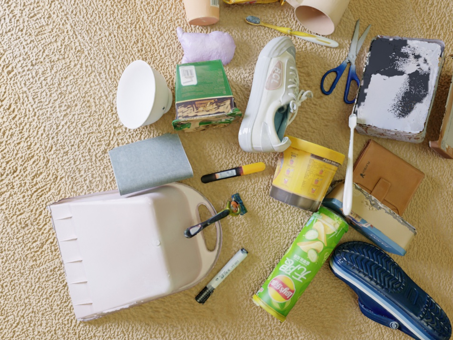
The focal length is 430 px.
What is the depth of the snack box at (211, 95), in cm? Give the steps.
Opposite edges: (204, 61), (204, 129)
True size across the line of sight ≈ 12.0 cm
Size in the image = 129 − 61 = 68 px
Distance from the camera = focal length × true size / size in the image = 430 × 12.0 / 68 = 75.9 cm
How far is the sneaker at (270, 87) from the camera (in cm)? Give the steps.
Opposite edges: (289, 37), (260, 152)
True size across the line of sight ≈ 20.7 cm
Size in the image = √((289 − 260)² + (152 − 37)²) = 119 px
Distance from the camera = focal length × true size / size in the image = 430 × 20.7 / 119 = 74.8 cm
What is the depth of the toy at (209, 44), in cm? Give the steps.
Opposite edges: (180, 43), (235, 46)
True size across the line of sight ≈ 10.2 cm
Size in the image = √((235 − 180)² + (46 − 43)²) = 55 px
Distance from the camera = focal length × true size / size in the image = 430 × 10.2 / 55 = 79.7 cm
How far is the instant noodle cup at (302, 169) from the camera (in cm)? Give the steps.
Opposite edges: (316, 144), (293, 206)
True size across the line of sight ≈ 12.0 cm
Size in the image = √((316 − 293)² + (206 − 144)²) = 66 px
Distance from the camera = focal length × true size / size in the image = 430 × 12.0 / 66 = 78.2 cm
